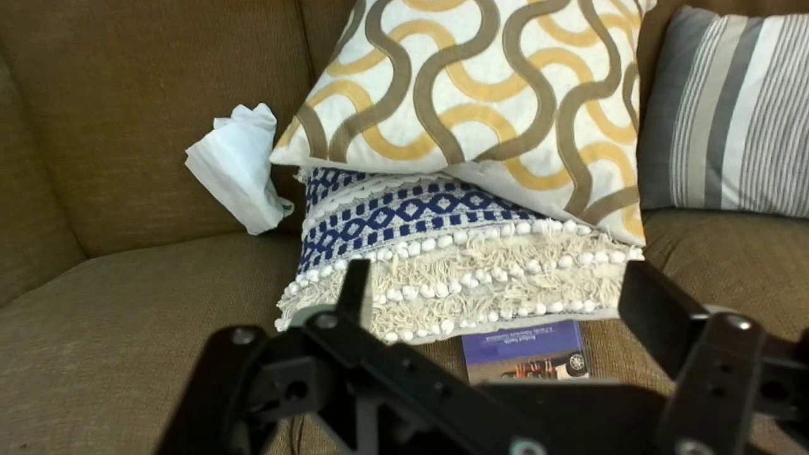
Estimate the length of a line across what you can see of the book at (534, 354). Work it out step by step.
Real span ~ 15.6 cm
Edges: (466, 364), (583, 347)
Span in the image = sqrt((583 - 466)**2 + (364 - 347)**2) = 118 px
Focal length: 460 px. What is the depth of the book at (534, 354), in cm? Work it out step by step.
Distance = focal length * real span / span in the image = 460 * 15.6 / 118 = 60.8 cm
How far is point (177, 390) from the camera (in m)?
0.658
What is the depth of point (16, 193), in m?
0.866
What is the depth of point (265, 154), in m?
0.826
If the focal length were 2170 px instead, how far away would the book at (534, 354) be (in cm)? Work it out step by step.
Distance = focal length * real span / span in the image = 2170 * 15.6 / 118 = 286.9 cm
